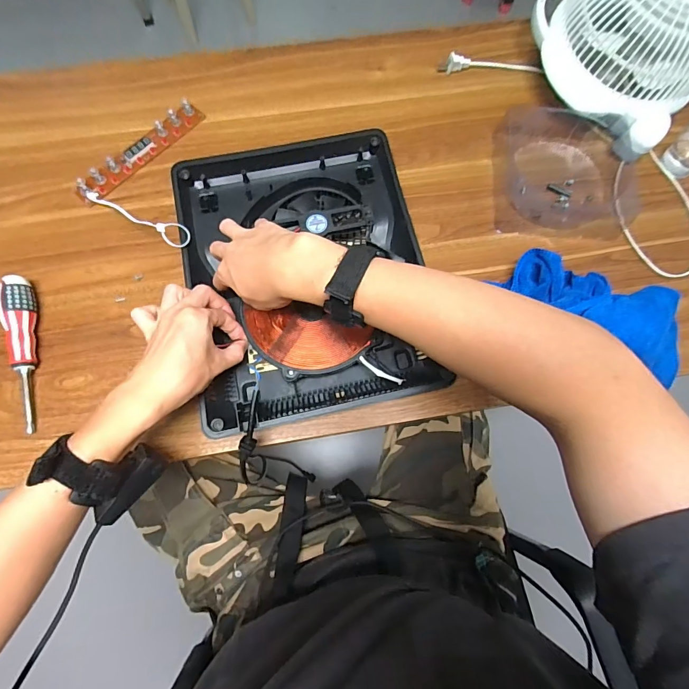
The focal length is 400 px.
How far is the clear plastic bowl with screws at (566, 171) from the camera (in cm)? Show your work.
Opposite edges: (492, 170), (635, 170)
Actual size ≈ 20.0 cm
Size in the image = 635 - 492 = 143 px
Distance from the camera = focal length * actual size / size in the image = 400 * 20.0 / 143 = 55.9 cm
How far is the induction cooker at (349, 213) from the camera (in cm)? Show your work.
Opposite edges: (272, 147), (330, 412)
Actual size ≈ 32.7 cm
Size in the image = sqrt((330 - 272)^2 + (412 - 147)^2) = 271 px
Distance from the camera = focal length * actual size / size in the image = 400 * 32.7 / 271 = 48.3 cm
